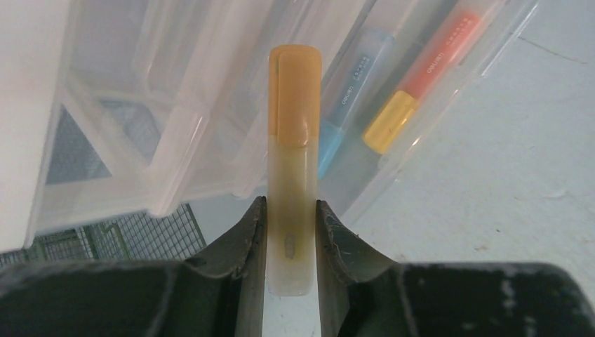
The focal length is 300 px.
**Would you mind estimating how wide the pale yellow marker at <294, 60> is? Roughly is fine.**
2 cm

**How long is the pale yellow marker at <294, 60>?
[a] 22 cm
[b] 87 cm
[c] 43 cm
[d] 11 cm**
d

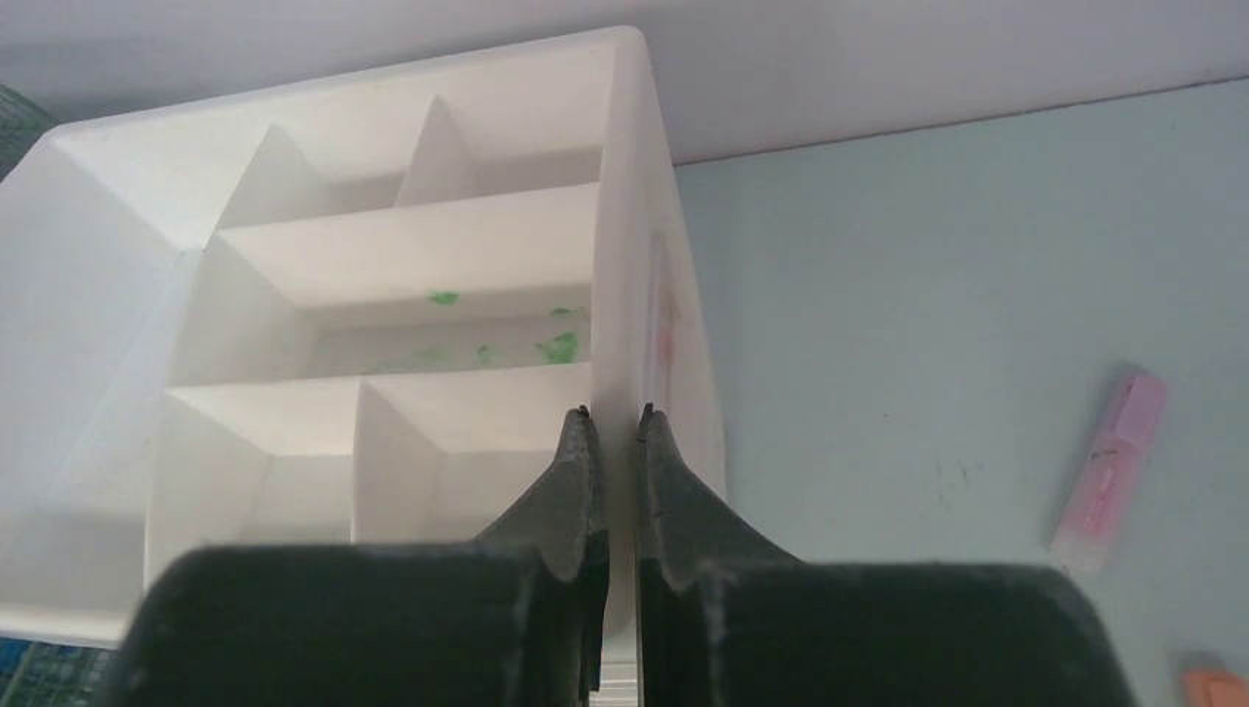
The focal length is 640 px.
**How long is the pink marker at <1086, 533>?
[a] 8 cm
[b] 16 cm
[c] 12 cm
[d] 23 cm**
c

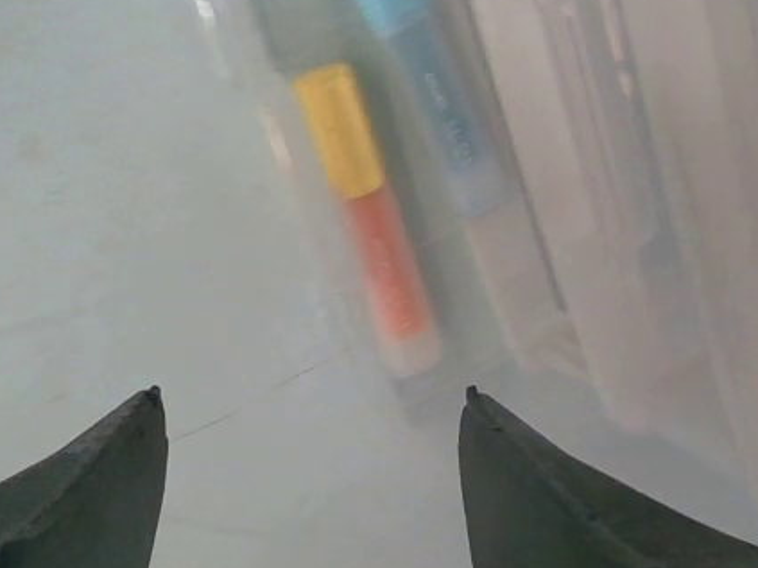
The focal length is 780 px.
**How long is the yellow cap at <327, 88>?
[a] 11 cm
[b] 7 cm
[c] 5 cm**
c

